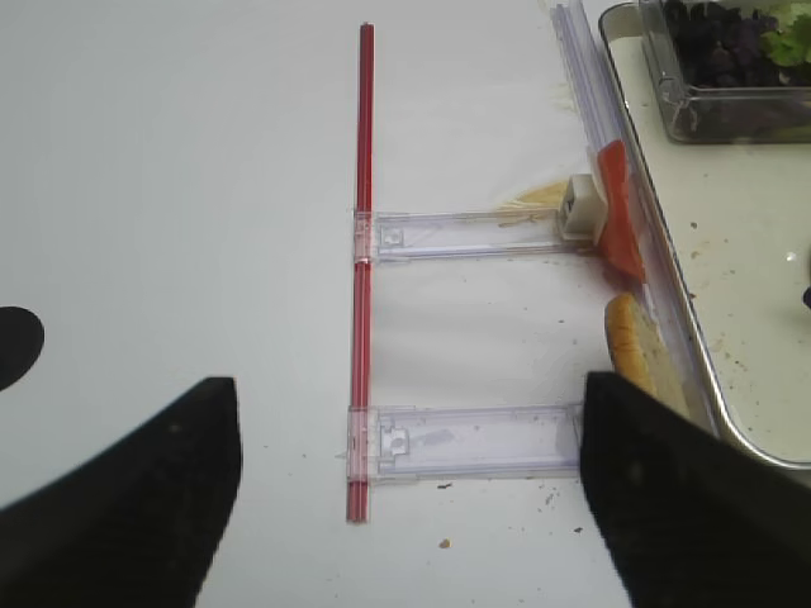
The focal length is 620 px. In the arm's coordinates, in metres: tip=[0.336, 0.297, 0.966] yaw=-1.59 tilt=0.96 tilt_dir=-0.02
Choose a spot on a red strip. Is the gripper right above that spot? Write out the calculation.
Red strip: pixel (364, 266)
Going straight down, the gripper lands at: (408, 573)
Gap right in the picture ≈ -0.025 m
Gap up in the picture ≈ 0.170 m
Picture right, in the arm's axes = (cos(yaw), sin(yaw)) = (cos(-1.59), sin(-1.59)) = (-0.019, -1.000)
Picture up, in the arm's axes = (-sin(yaw), cos(yaw)) = (1.000, -0.019)
Move = gap right × picture right + gap up × picture up = -0.025 × (-0.019, -1.000) + 0.170 × (1.000, -0.019) = (0.170, 0.022) m
Goal = tip + move = (0.336, 0.297) + (0.170, 0.022) = (0.506, 0.319) m
Distance to move = √(0.170² + 0.022²) = 0.171 m
Lined up (within 0.02 m)? 0.171 ≥ 0.02, so no
